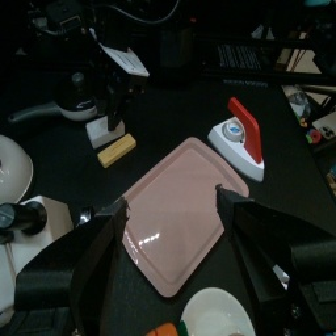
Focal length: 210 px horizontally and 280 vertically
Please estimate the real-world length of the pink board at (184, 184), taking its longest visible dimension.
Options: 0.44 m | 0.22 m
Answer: 0.22 m
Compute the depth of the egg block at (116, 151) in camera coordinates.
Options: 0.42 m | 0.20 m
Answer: 0.42 m
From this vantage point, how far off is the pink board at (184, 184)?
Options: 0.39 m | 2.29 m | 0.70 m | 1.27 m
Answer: 0.39 m
